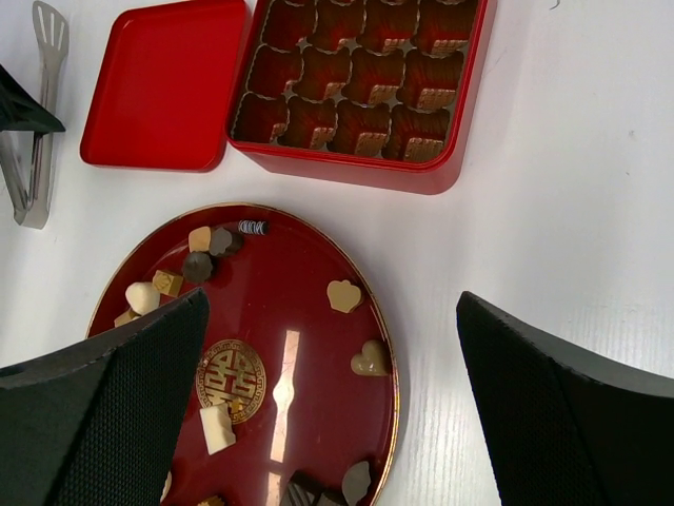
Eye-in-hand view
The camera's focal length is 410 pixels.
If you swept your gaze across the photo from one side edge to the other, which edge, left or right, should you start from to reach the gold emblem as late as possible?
right
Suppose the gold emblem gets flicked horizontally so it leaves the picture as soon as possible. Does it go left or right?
left
